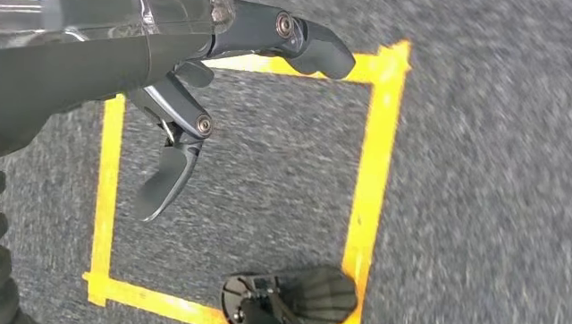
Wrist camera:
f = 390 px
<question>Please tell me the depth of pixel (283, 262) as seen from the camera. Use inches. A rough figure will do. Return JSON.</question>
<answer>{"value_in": 23}</answer>
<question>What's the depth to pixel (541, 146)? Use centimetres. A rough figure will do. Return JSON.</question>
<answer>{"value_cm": 51}</answer>
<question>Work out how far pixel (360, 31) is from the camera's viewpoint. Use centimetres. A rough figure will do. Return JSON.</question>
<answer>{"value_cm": 53}</answer>
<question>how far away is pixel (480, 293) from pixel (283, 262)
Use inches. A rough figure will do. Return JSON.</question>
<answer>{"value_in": 11}</answer>
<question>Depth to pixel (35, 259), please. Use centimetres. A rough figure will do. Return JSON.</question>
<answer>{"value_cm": 64}</answer>
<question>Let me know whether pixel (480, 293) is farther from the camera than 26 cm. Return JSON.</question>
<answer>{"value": true}</answer>
